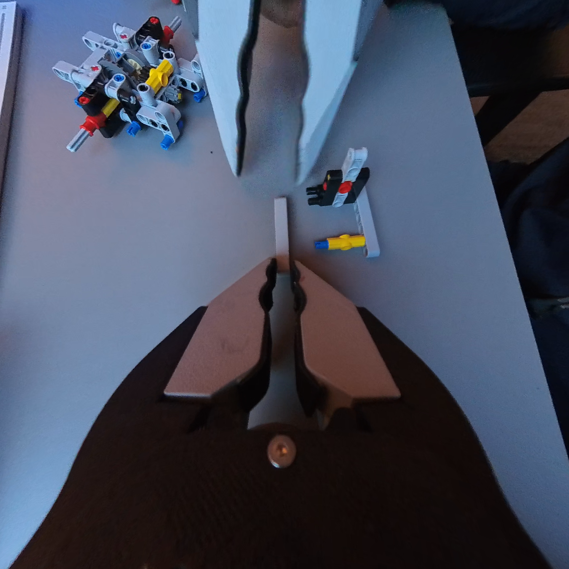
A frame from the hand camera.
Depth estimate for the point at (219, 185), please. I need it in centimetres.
Approx. 16.5 cm.
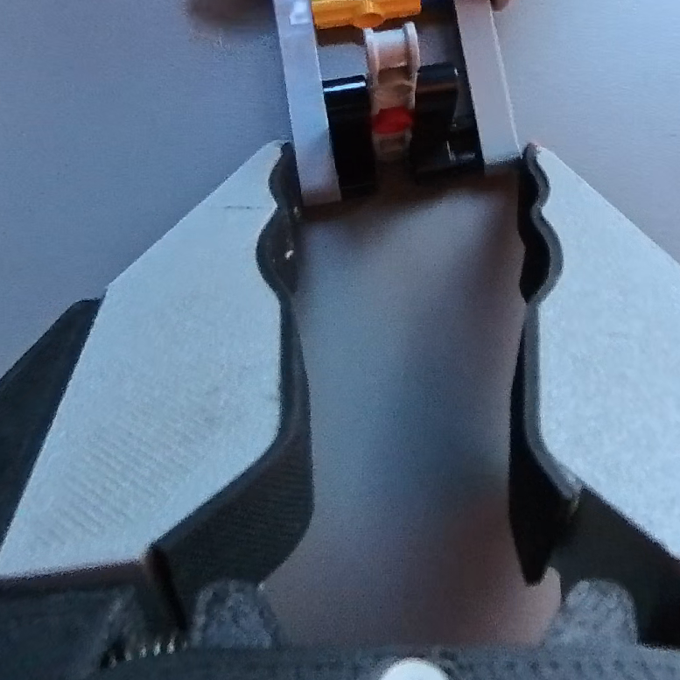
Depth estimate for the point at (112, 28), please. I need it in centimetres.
Approx. 15.6 cm.
